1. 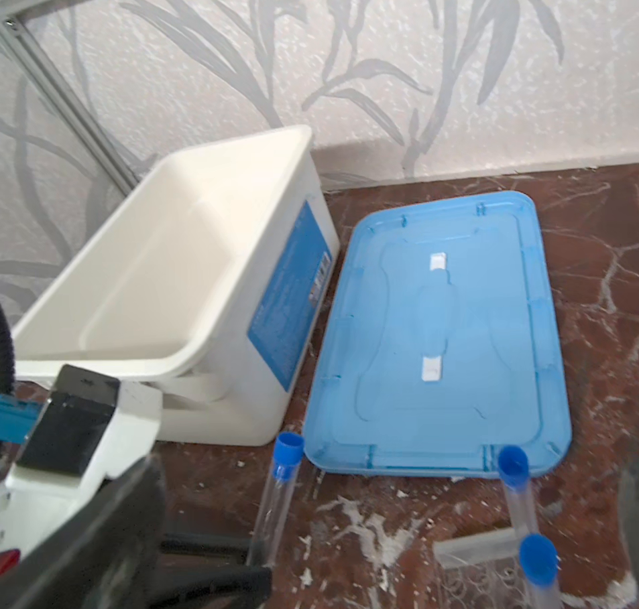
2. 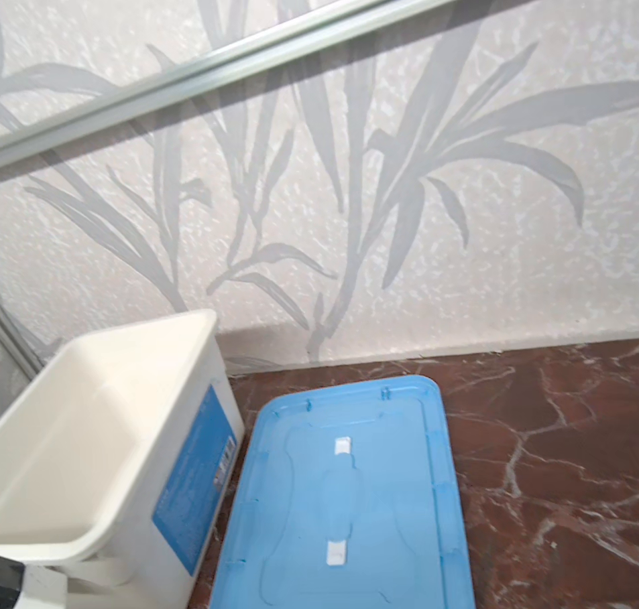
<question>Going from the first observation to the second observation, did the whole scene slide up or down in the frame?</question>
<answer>down</answer>
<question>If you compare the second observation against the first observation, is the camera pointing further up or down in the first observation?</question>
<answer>down</answer>
